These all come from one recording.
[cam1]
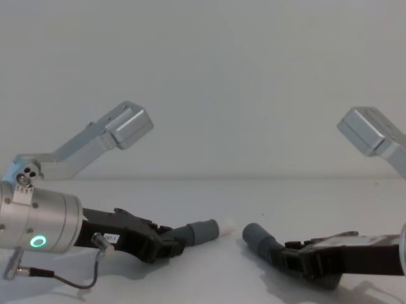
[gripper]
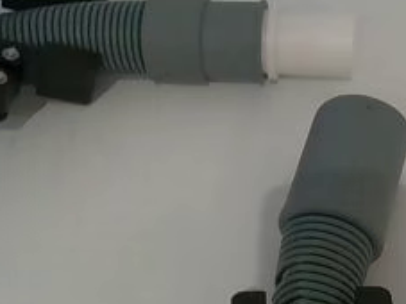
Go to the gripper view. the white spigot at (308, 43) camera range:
7.7 inches
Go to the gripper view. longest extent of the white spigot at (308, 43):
1.0 inches
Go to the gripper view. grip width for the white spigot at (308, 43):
0.7 inches
